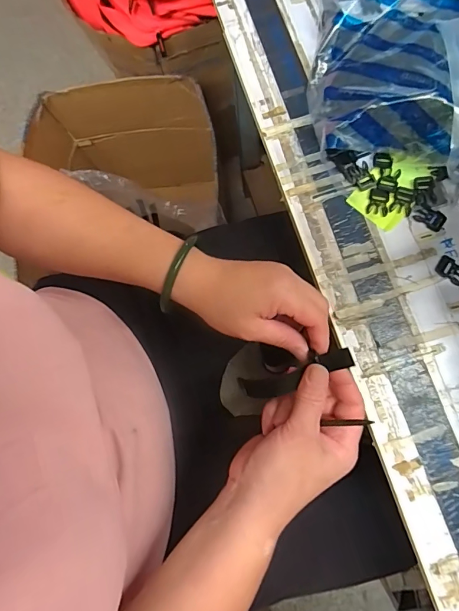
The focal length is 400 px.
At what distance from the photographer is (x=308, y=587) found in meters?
0.482

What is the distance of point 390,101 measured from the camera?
0.379 m

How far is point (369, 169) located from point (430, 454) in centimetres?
30.5

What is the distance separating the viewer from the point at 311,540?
1.536ft

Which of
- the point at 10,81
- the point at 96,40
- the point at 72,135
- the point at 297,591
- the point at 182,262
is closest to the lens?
the point at 182,262

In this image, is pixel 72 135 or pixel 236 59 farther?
pixel 72 135

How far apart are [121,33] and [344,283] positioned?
75.7 centimetres

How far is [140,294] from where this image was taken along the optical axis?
1.682 ft

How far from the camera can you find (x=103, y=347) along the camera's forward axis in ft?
1.277

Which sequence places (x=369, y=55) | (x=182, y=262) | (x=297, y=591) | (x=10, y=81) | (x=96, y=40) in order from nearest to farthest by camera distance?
(x=182, y=262)
(x=369, y=55)
(x=297, y=591)
(x=96, y=40)
(x=10, y=81)

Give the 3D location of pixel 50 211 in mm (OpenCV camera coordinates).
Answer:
(-140, -76, 311)

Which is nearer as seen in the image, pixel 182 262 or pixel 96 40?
pixel 182 262

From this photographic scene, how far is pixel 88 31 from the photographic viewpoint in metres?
0.857

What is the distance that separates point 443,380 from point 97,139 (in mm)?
999

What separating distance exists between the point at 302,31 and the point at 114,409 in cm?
50.0

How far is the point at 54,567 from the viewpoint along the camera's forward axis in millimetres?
223

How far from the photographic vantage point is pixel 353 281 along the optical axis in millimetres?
430

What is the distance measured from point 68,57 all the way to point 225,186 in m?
0.789

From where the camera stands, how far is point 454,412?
40.1 cm

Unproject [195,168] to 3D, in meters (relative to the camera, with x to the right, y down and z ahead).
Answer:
(-0.105, -0.434, 1.218)

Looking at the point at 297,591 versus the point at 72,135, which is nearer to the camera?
the point at 297,591

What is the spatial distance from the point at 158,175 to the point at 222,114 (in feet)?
0.948

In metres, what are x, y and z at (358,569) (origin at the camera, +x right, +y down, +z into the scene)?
(0.144, 0.289, 0.473)
